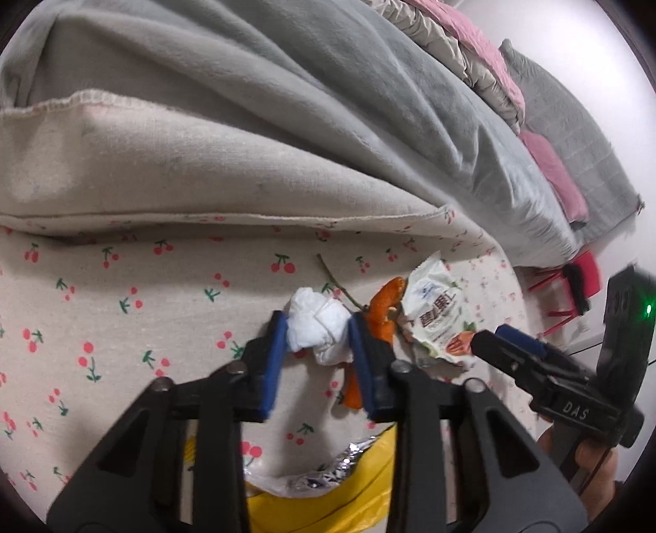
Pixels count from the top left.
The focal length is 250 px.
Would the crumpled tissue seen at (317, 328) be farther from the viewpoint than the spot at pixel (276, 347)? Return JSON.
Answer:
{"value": true}
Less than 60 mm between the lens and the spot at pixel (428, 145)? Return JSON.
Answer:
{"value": false}
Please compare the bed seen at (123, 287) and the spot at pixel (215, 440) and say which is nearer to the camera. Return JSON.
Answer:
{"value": "spot at pixel (215, 440)"}
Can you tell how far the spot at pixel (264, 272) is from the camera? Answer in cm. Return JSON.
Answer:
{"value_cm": 14.0}
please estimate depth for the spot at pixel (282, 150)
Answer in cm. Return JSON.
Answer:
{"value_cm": 9.7}
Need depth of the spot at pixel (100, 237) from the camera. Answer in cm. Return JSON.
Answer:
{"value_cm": 9.8}
